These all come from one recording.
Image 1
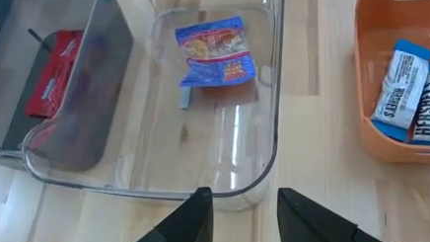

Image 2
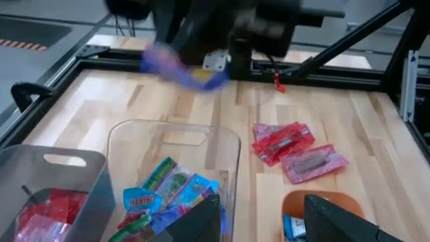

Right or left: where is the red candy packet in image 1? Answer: left
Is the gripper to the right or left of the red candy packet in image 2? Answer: left
